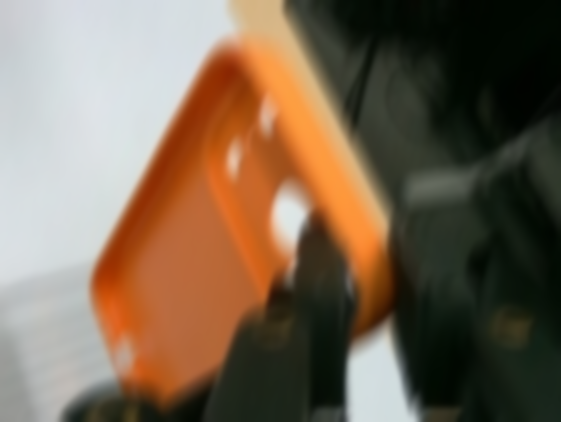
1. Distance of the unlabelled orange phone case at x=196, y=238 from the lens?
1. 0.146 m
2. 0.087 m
1. 0.146 m
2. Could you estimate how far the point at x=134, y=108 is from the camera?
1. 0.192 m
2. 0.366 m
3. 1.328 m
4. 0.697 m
2. 0.366 m
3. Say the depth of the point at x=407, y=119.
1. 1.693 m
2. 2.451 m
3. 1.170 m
1. 1.693 m
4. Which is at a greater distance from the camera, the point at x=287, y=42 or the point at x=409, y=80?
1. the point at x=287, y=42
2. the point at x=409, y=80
2. the point at x=409, y=80
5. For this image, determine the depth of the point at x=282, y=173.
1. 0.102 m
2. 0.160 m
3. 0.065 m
1. 0.102 m
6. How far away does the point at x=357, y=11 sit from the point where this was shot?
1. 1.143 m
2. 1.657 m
2. 1.657 m
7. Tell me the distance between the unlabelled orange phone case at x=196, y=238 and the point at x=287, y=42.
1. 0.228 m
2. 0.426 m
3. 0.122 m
2. 0.426 m
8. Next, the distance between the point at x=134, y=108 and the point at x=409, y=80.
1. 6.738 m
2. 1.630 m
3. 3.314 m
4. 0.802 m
2. 1.630 m
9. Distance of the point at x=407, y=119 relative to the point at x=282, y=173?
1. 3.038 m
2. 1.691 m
2. 1.691 m
